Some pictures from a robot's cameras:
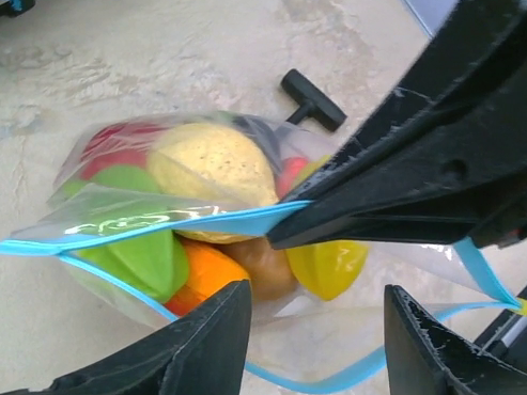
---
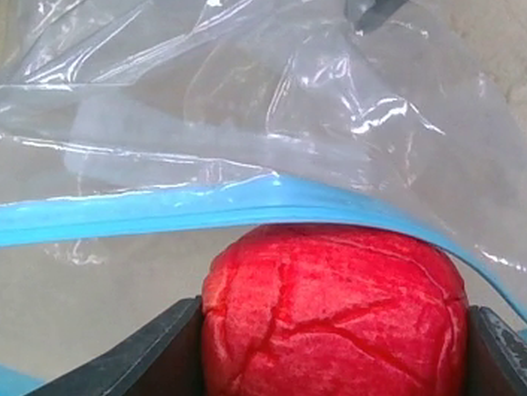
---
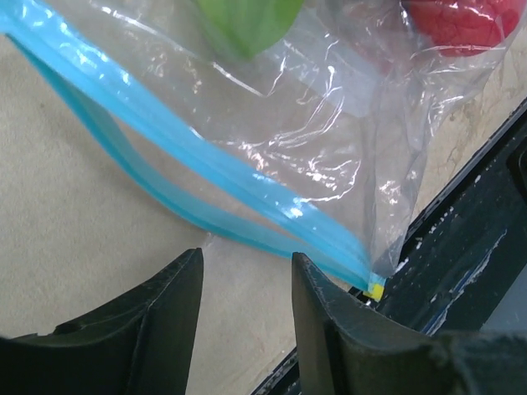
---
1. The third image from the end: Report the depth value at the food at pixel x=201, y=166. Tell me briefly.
Roughly 273 mm from the viewpoint.
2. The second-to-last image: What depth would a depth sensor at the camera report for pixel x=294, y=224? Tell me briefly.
145 mm, roughly.
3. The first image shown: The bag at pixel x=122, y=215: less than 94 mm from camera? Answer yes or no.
no
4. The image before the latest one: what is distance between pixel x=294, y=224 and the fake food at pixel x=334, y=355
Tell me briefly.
About 34 mm, straight-line.
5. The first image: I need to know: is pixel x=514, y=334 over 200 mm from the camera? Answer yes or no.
yes
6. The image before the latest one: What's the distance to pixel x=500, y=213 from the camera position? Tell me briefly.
Close to 285 mm.
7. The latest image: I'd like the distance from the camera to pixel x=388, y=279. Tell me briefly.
It's 256 mm away.
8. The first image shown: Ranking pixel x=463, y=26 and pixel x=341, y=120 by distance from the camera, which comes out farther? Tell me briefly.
Pixel x=341, y=120 is further away.
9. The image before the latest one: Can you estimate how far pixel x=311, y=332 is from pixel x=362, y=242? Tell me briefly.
That's roughly 24 mm.
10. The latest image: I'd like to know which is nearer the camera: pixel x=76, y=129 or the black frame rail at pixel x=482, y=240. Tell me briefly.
Pixel x=76, y=129 is closest.
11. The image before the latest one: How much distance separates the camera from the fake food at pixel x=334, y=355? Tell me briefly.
It's about 122 mm away.
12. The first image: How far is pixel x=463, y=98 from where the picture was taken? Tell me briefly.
128 mm, roughly.
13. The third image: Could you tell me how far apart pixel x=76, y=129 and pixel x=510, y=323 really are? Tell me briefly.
Around 391 mm, point to point.
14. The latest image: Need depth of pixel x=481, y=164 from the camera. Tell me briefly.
Around 310 mm.
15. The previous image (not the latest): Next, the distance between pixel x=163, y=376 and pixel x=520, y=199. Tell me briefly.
Close to 227 mm.
